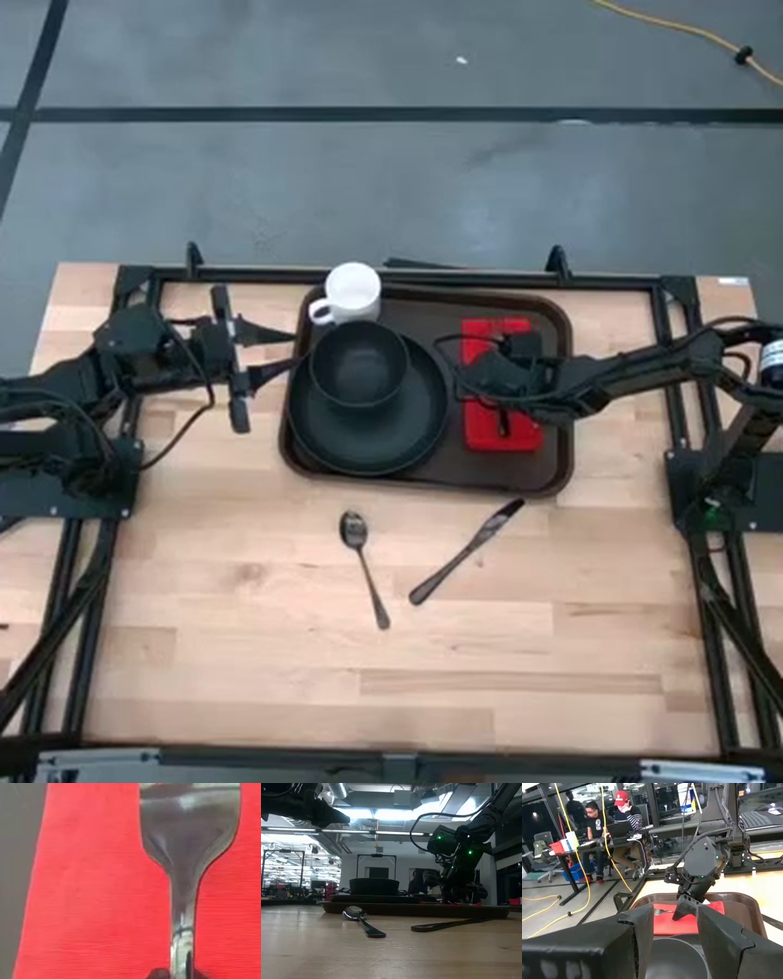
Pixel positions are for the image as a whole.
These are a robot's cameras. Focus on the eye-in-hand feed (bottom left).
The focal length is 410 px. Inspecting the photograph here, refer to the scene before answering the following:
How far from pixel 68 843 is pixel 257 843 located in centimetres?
6.0

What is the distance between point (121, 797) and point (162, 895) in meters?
0.04

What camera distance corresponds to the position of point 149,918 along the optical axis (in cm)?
11.8

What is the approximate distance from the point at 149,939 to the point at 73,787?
62mm

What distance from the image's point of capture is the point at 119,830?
13.2cm

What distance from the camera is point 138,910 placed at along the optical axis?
0.12 meters

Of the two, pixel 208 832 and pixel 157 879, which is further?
pixel 157 879

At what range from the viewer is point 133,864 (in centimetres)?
12.6

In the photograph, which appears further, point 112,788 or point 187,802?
point 112,788

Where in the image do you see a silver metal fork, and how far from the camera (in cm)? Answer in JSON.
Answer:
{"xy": [183, 822], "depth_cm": 10.1}

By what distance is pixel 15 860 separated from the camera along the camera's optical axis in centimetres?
14.3

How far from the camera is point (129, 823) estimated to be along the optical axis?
0.13 meters

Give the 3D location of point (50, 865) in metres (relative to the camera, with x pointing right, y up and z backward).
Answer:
(-0.026, 0.005, -0.135)

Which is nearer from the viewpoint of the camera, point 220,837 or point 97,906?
point 220,837

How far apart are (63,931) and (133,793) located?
0.05 meters

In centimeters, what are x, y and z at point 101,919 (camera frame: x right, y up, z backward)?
(-0.9, -1.2, -12.2)

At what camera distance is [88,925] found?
122 mm

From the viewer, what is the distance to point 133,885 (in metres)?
0.12
